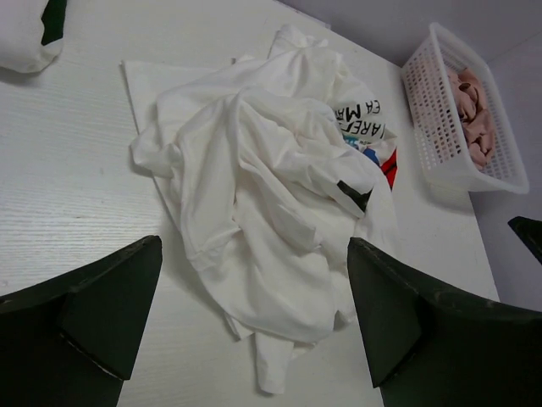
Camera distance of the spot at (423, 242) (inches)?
About 23.8 inches
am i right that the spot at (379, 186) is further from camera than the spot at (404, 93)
No
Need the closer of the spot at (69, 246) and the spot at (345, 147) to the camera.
The spot at (69, 246)
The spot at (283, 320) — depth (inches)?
About 13.7 inches
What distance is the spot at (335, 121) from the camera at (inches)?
About 17.6 inches
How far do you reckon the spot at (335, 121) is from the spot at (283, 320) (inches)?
About 10.4 inches
